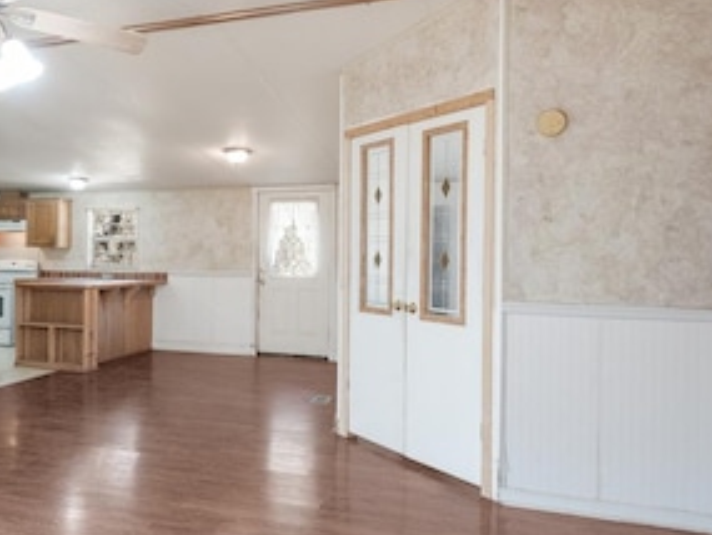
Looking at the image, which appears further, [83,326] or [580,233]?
[83,326]

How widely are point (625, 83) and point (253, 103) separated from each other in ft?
9.94

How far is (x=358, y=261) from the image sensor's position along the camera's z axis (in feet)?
15.6

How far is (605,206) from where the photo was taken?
3547 millimetres

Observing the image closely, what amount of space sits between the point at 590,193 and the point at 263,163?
15.1 ft

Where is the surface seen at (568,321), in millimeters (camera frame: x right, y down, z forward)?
(943, 250, 3620)

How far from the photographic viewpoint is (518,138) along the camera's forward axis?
11.9 feet

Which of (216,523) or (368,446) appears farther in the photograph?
(368,446)

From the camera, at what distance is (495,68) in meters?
3.67

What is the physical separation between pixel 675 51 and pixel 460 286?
4.69 ft

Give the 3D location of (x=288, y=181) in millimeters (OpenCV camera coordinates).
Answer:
(-856, -1040, 8293)

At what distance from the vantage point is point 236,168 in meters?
7.76

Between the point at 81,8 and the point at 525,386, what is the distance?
9.86ft

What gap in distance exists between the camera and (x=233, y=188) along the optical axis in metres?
8.58

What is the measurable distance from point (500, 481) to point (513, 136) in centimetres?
170

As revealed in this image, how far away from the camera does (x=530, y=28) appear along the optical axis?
358cm

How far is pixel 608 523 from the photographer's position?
3.57 meters

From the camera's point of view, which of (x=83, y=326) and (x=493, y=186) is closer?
(x=493, y=186)

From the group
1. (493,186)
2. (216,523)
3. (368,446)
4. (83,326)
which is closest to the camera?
(216,523)

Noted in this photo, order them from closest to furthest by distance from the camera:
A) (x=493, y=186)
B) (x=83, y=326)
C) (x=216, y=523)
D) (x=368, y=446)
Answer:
(x=216, y=523) → (x=493, y=186) → (x=368, y=446) → (x=83, y=326)

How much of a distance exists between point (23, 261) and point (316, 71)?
609cm

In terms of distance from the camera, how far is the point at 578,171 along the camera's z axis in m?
3.56

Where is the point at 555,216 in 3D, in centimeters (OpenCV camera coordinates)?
(89, -25, 360)
